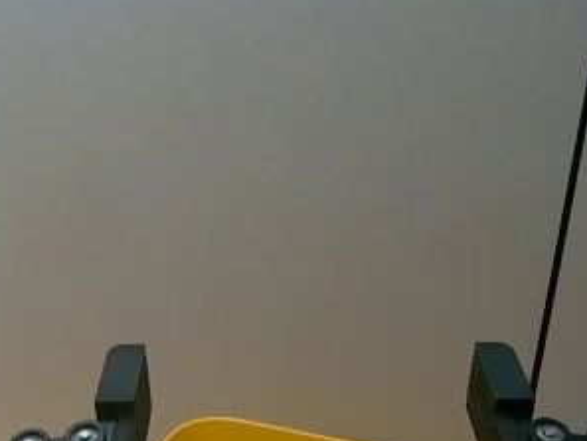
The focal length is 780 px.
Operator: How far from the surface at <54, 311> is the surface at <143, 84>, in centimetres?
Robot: 15.6 cm
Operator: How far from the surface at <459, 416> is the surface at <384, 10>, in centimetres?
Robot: 23.1 cm
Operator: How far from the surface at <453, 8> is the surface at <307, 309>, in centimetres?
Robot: 18.3 cm
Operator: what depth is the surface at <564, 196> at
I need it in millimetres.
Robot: 408 mm
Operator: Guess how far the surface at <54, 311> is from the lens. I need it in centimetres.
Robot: 48.1 cm
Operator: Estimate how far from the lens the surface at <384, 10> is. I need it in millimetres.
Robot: 400 mm
